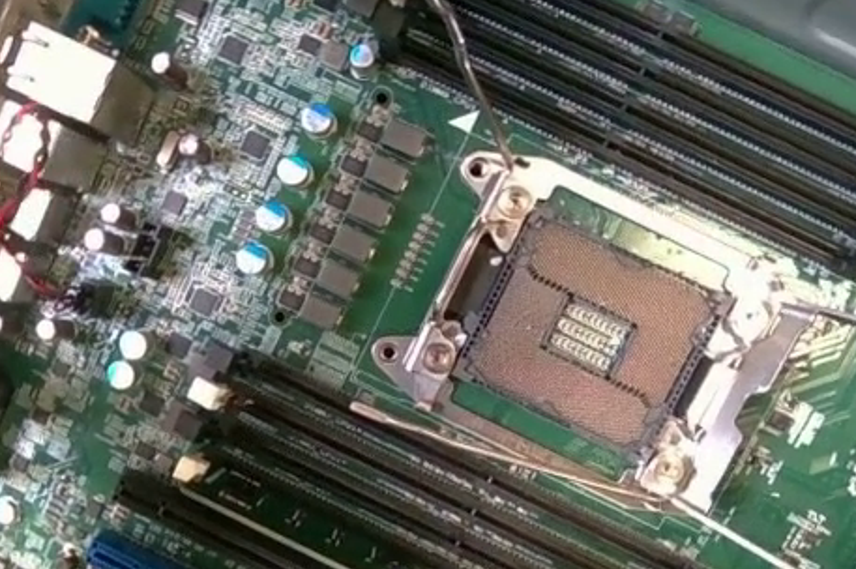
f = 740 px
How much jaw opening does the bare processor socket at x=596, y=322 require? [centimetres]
5.9 cm
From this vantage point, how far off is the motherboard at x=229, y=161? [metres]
0.206 m
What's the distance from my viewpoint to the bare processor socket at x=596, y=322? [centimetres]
20.1 cm
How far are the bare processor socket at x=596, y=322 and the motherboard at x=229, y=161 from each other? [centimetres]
11.1 cm
